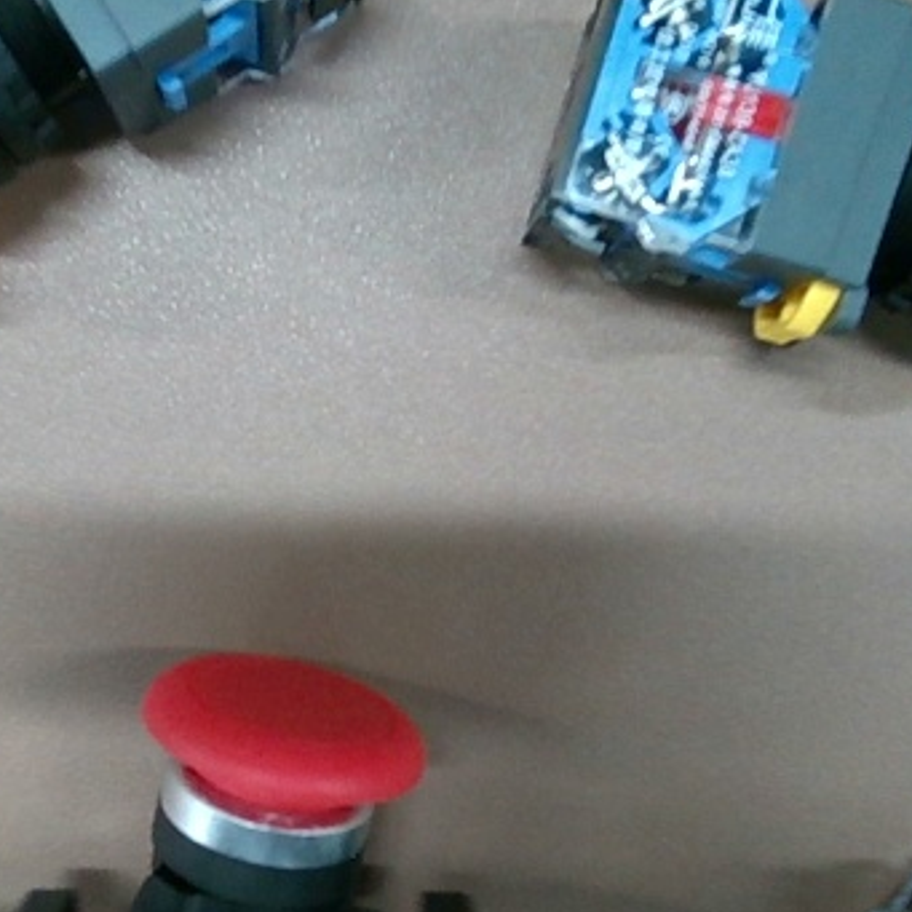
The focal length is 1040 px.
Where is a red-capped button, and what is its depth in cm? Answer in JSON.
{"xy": [287, 736], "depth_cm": 12.4}
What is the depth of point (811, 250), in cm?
12.1
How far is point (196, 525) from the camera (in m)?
0.155
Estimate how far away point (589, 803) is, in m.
0.161
